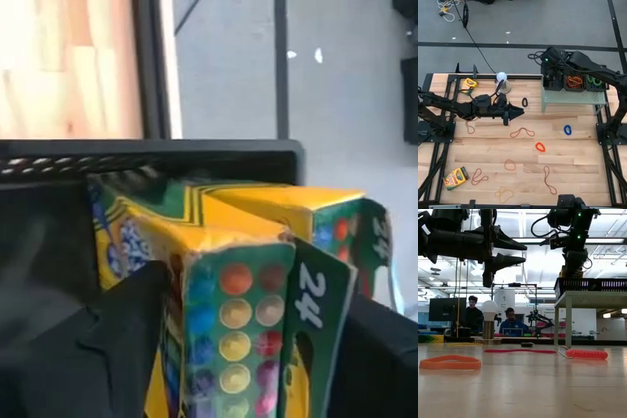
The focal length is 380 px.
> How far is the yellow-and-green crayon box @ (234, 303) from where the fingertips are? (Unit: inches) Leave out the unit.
1.1
